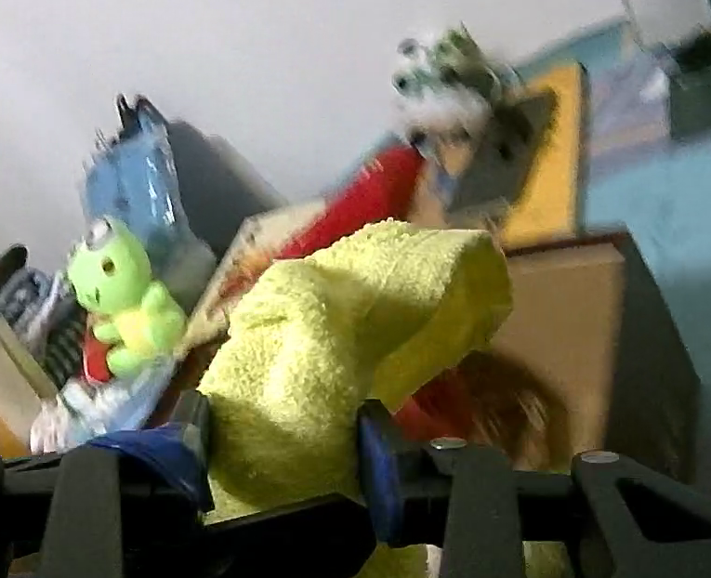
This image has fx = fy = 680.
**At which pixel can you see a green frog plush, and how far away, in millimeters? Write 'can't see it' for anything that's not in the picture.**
(124, 304), 784 millimeters

